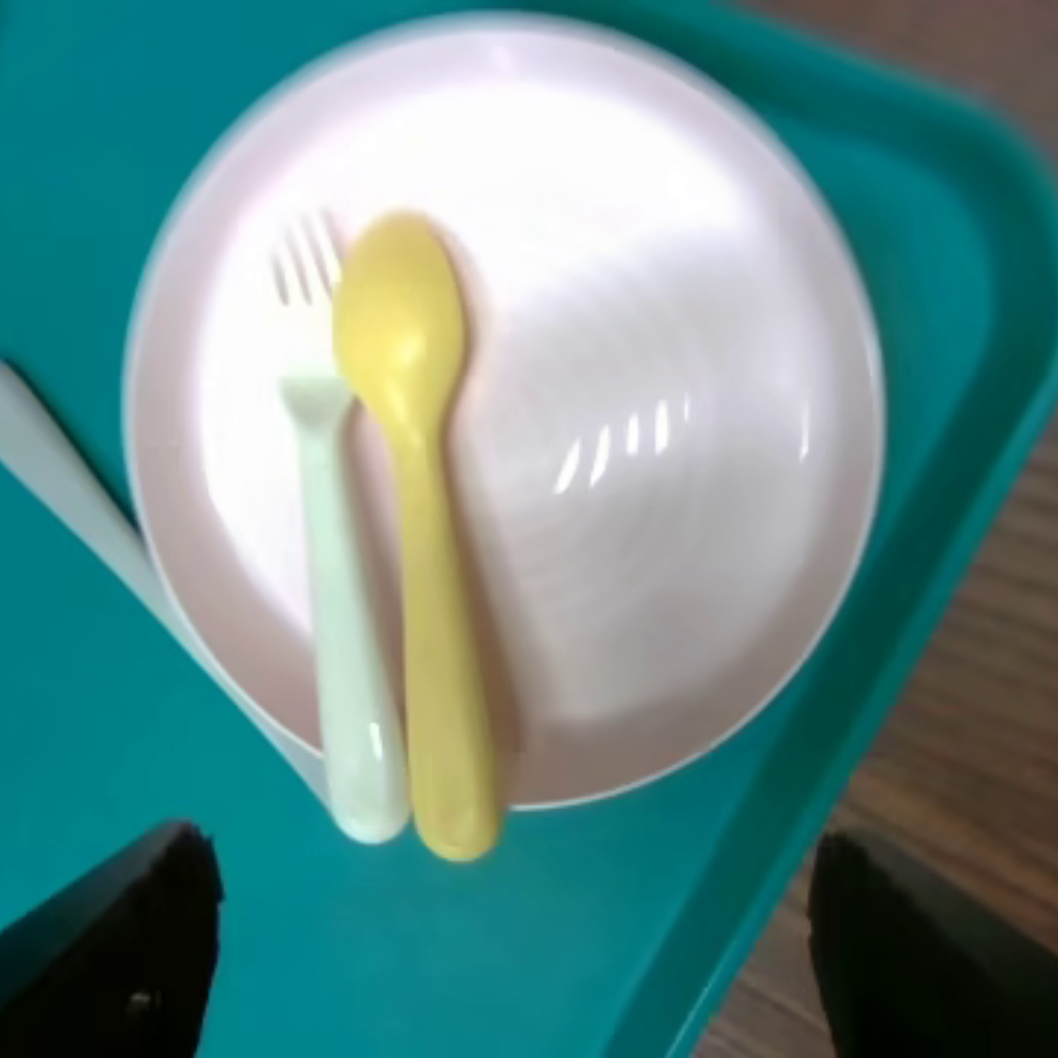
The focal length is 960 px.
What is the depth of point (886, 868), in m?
0.080
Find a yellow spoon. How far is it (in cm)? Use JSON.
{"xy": [398, 327], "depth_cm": 23.8}
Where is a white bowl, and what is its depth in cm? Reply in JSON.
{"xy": [668, 442], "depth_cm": 23.1}
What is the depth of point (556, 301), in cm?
23.4
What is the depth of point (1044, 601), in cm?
22.3
